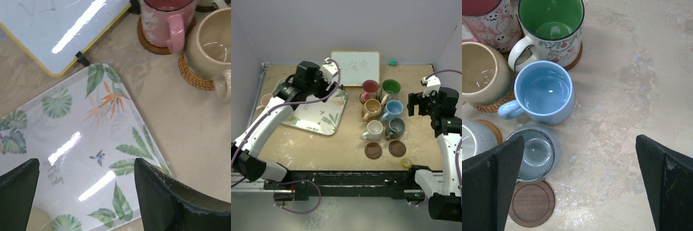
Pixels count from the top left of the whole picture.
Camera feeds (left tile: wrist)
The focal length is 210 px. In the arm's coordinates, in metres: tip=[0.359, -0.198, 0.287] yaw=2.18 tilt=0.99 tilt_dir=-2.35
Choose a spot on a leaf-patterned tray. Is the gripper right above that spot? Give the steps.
Leaf-patterned tray: at (84, 132)
Going straight down, the gripper lands at: (127, 158)
Offset right in the image ≈ -0.087 m
Offset up in the image ≈ 0.053 m
Image right, in the arm's axes = (cos(yaw), sin(yaw)) = (cos(2.18), sin(2.18)) = (-0.572, 0.820)
Image up, in the arm's axes = (-sin(yaw), cos(yaw)) = (-0.820, -0.572)
Move = offset right × image right + offset up × image up = -0.087 × (-0.572, 0.820) + 0.053 × (-0.820, -0.572) = (0.006, -0.102) m
Target = tip + move = (0.359, -0.198) + (0.006, -0.102) = (0.365, -0.300) m
Distance to move = √(0.006² + (-0.102)²) = 0.102 m
Lined up (within 0.02 m)? 0.102 ≥ 0.02, so no
